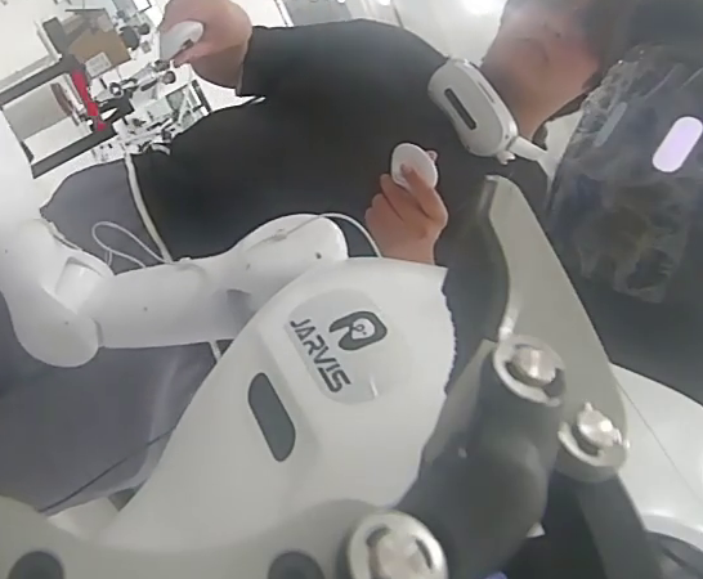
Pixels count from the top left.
Judging from the image, how far is the point at (653, 5) from the point at (395, 313) (centimetres)? A rough figure will do. Write numbers in words.
Twenty-eight centimetres.
Judging from the image, how far is the point at (269, 399) from the point at (636, 200) (centimetres)? A rough figure will do. Write numbers in words.
Twenty-six centimetres.
Judging from the image, how far is the point at (380, 492) from the point at (74, 55) (centimetres)? A rough figure will do. Write numbers in words.
Three hundred eighteen centimetres.
closer one? the point at (653, 5) / the point at (380, 492)
The point at (380, 492).
Let me know whether the point at (685, 239) is farther from the camera than 75 centimetres.
No.
What depth does the camera see the point at (395, 313) at (centimetres)? A rough figure will do. Write numbers in words.
Forty-two centimetres.
Which object has the greater depth, the point at (74, 55) or the point at (636, 200)?
The point at (74, 55).
